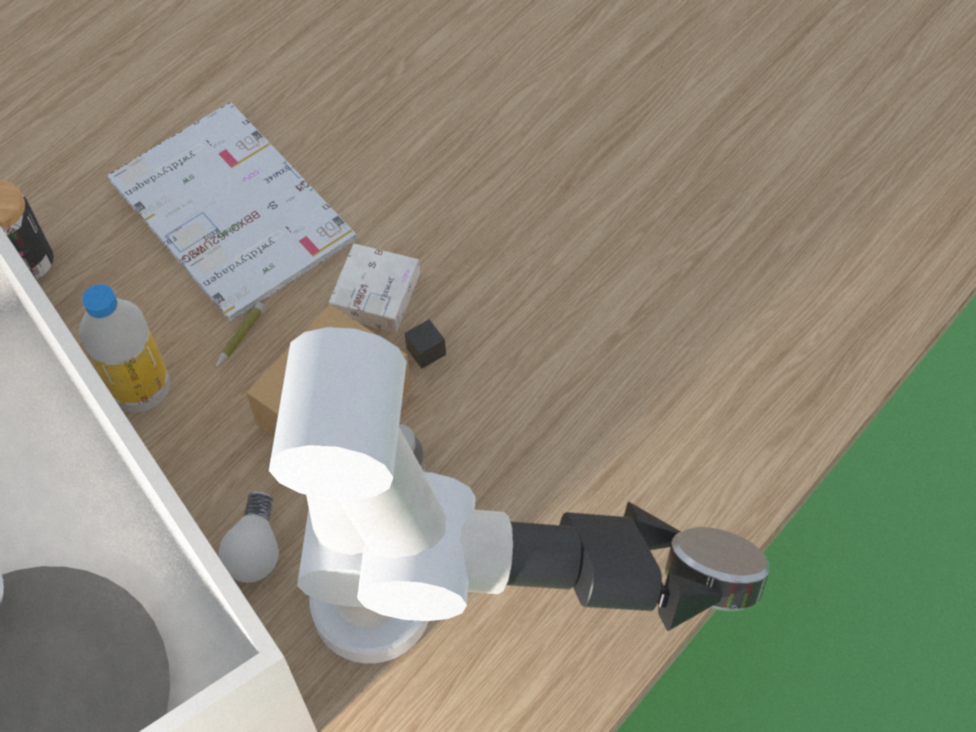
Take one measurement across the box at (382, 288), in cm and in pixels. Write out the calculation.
Actual size ≈ 8.1 cm
Edges: (340, 272), (409, 299)
Size in pixels = √((409 - 340)² + (299 - 272)²) = 74 px
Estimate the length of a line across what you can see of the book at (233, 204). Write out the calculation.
Actual size ≈ 17.2 cm
Edges: (174, 256), (285, 160)
Size in pixels = √((285 - 174)² + (256 - 160)²) = 147 px
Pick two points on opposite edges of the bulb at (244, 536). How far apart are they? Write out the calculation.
Actual size ≈ 4.7 cm
Edges: (224, 536), (274, 536)
Size in pixels = 274 - 224 = 50 px
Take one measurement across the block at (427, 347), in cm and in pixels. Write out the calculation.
Actual size ≈ 4.2 cm
Edges: (415, 326), (435, 361)
Size in pixels = √((435 - 415)² + (361 - 326)²) = 40 px
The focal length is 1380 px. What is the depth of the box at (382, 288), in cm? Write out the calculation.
Depth = focal length × actual size / size in pixels = 1380 × 8.1 / 74 = 151.1 cm
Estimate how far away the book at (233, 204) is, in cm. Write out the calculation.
Depth = focal length × actual size / size in pixels = 1380 × 17.2 / 147 = 161.5 cm
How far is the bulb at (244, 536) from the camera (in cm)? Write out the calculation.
Depth = focal length × actual size / size in pixels = 1380 × 4.7 / 50 = 129.7 cm
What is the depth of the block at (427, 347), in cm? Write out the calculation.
Depth = focal length × actual size / size in pixels = 1380 × 4.2 / 40 = 144.9 cm
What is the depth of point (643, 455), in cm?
139.2
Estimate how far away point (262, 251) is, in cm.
151.3
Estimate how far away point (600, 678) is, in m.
1.277
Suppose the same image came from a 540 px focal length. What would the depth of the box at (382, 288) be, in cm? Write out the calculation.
Depth = focal length × actual size / size in pixels = 540 × 8.1 / 74 = 59.1 cm
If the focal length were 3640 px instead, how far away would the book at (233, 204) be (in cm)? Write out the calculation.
Depth = focal length × actual size / size in pixels = 3640 × 17.2 / 147 = 425.9 cm
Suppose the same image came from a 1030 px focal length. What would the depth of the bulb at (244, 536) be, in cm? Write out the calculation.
Depth = focal length × actual size / size in pixels = 1030 × 4.7 / 50 = 96.8 cm
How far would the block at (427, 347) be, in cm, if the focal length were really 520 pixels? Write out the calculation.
Depth = focal length × actual size / size in pixels = 520 × 4.2 / 40 = 54.6 cm
